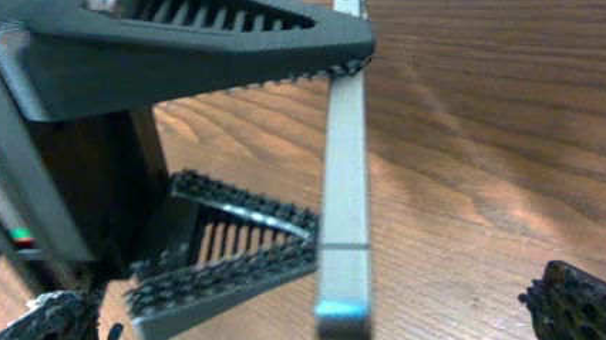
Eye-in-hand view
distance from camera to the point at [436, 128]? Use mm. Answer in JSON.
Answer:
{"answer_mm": 254}
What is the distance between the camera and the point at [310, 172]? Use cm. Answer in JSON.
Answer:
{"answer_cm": 30.4}
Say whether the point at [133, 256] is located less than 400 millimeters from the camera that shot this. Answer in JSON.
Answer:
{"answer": true}
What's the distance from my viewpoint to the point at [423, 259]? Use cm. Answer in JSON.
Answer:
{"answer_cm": 24.0}
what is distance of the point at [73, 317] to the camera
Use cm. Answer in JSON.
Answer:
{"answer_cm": 8.9}
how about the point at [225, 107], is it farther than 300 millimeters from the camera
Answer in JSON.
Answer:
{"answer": true}
